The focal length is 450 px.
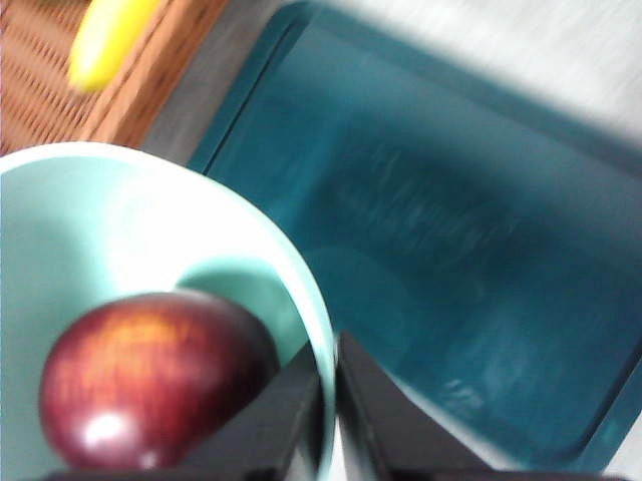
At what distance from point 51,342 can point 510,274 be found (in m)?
0.20

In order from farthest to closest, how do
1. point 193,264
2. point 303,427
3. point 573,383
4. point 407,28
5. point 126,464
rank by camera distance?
point 407,28, point 573,383, point 193,264, point 126,464, point 303,427

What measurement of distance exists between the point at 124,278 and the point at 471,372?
168 mm

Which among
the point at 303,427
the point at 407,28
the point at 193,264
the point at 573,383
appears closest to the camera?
the point at 303,427

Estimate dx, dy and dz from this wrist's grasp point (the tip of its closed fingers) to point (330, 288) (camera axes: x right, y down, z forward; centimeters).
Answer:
(0.0, -0.2, 12.7)

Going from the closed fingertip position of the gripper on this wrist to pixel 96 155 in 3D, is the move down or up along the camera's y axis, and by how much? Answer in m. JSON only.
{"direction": "up", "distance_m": 0.053}

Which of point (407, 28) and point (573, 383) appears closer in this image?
point (573, 383)

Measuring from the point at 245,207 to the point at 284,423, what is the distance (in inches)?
2.07

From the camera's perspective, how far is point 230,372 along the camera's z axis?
0.397ft

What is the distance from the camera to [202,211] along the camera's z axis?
153mm

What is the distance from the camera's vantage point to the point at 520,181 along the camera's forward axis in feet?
0.77

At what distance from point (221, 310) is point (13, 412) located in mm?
76

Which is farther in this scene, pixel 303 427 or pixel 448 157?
pixel 448 157

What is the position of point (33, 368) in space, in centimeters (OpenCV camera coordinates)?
(-9.8, 4.3, 15.1)

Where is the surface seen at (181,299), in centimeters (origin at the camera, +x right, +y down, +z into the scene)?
(-4.2, 1.7, 13.0)

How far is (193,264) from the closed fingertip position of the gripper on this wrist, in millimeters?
70

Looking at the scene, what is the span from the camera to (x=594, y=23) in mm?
235

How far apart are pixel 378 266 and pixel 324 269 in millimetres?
30

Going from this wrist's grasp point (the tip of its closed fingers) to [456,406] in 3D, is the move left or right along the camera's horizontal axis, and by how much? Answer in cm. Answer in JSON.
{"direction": "right", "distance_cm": 6.3}

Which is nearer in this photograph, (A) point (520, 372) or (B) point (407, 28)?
(A) point (520, 372)

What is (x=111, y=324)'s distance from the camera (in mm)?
121

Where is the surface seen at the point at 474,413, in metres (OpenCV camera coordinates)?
(0.073, 0.087, 0.226)

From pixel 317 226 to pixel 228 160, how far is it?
7.0cm

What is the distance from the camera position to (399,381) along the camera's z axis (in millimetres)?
236

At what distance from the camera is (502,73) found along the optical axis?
24.2cm

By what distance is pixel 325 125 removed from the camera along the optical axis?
26.2 centimetres

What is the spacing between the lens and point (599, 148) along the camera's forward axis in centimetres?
22.6
